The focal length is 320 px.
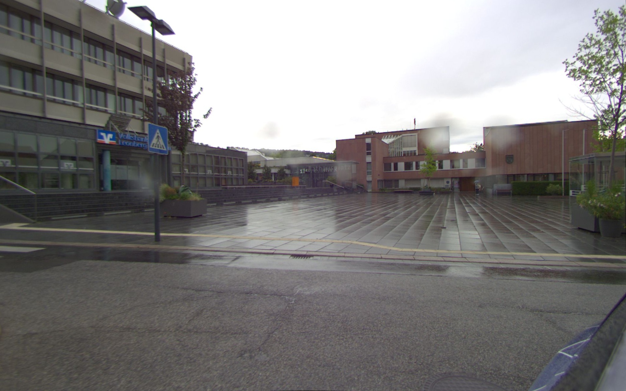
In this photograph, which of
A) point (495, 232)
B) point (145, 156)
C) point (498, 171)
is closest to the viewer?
point (495, 232)

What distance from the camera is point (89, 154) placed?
2054cm

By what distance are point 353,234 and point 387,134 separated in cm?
6676

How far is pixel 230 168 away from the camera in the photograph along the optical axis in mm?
33596

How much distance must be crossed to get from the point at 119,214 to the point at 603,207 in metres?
18.3

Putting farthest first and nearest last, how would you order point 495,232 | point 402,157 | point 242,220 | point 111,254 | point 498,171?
point 402,157, point 498,171, point 242,220, point 495,232, point 111,254

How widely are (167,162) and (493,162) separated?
45.1 meters

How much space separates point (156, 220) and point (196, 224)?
2306 mm

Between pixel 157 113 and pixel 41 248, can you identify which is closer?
pixel 41 248

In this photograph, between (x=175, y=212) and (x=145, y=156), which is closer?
(x=175, y=212)

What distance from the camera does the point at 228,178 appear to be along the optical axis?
33.4m

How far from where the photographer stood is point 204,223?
475 inches

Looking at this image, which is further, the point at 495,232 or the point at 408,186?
the point at 408,186

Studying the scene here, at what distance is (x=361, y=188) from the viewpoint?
5633 cm

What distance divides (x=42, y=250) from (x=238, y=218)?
7083mm

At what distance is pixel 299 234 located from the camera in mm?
10154

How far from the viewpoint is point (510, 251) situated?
26.1 feet

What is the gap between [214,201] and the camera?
69.0 feet

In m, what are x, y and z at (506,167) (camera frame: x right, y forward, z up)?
(28.57, 46.86, 3.37)

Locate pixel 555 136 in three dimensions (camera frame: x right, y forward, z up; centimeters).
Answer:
(3377, 4440, 726)

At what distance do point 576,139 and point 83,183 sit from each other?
55.6 metres

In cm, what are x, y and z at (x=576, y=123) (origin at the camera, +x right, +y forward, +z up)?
(3598, 4341, 878)

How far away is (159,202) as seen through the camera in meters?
13.8
